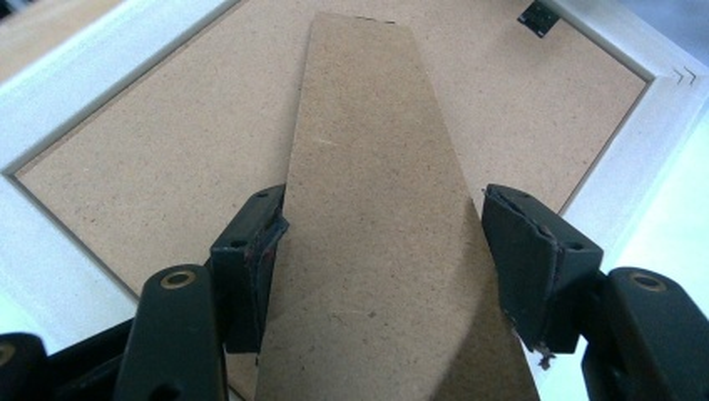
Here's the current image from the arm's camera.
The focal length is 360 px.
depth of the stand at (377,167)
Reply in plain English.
Estimated at 0.09 m.

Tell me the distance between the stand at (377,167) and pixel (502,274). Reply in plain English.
Straight line: 0.04 m.

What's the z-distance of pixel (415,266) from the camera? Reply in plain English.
About 0.08 m.

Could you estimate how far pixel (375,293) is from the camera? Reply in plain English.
Close to 0.07 m.

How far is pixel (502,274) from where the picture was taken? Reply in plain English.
0.08 m, roughly.

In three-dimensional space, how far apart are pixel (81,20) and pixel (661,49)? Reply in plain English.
My estimate is 0.38 m.

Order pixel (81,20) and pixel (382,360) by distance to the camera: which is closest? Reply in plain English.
Going with pixel (382,360).

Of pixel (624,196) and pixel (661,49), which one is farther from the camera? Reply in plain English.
Pixel (661,49), it's more distant.

